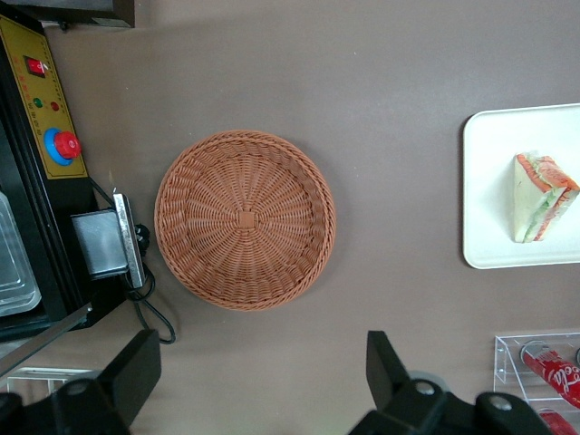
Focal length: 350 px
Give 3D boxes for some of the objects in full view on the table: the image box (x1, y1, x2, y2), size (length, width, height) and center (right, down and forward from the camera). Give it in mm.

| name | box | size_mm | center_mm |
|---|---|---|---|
| round wicker basket | [155, 130, 336, 311] | [283, 281, 58] | [-71, 7, 587] |

